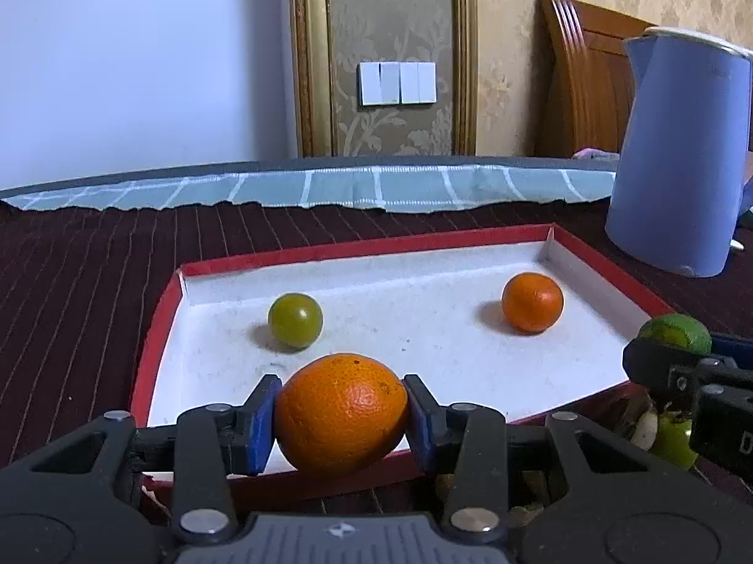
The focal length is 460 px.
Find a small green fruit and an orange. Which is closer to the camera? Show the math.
Small green fruit: pixel (294, 320), depth: about 27.4 cm
Orange: pixel (341, 412), depth: about 11.7 cm
Comparison: 11.7 < 27.4
Closer to the camera: orange
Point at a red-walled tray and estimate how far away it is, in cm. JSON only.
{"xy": [159, 321], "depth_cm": 26.0}
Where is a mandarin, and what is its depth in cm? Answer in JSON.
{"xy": [532, 302], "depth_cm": 27.6}
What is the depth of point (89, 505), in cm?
5.8
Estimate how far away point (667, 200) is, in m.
0.344
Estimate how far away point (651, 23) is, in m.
1.058
